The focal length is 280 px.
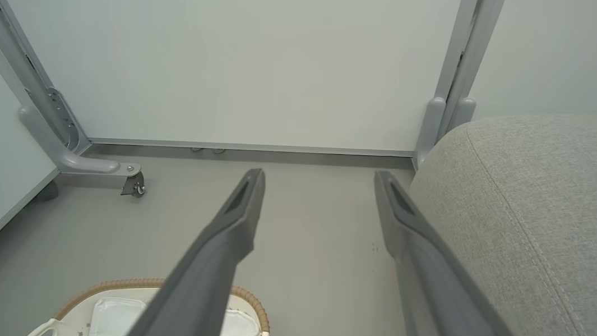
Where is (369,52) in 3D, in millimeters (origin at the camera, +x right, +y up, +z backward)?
(149, 242, -559)

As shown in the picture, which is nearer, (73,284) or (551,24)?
(551,24)

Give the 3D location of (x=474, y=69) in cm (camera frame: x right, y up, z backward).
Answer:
(37.6, 21.0, -55.8)

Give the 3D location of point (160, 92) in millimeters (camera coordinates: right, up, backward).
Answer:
(-339, 186, -677)

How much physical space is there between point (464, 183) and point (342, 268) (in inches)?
12.98

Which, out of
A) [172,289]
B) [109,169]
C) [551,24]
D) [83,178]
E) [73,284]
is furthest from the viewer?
[83,178]

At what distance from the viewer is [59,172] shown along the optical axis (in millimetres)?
706

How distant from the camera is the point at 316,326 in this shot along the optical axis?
48.7 centimetres

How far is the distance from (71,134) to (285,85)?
627 mm

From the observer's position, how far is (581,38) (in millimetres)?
486

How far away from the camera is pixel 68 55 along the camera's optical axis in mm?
636

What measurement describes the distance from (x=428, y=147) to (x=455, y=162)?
356 millimetres

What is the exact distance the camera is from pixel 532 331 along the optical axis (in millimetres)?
197

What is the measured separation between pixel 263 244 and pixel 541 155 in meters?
0.507

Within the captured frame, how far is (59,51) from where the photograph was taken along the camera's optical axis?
632 millimetres

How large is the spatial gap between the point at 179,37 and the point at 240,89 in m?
0.165

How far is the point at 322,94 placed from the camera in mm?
634

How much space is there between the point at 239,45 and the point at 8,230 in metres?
0.721

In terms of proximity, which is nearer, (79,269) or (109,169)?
(79,269)

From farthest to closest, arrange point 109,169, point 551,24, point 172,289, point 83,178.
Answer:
point 83,178
point 109,169
point 551,24
point 172,289

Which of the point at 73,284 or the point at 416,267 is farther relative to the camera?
the point at 73,284

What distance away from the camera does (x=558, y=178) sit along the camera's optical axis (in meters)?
0.253

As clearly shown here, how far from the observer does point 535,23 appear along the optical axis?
1.588 ft
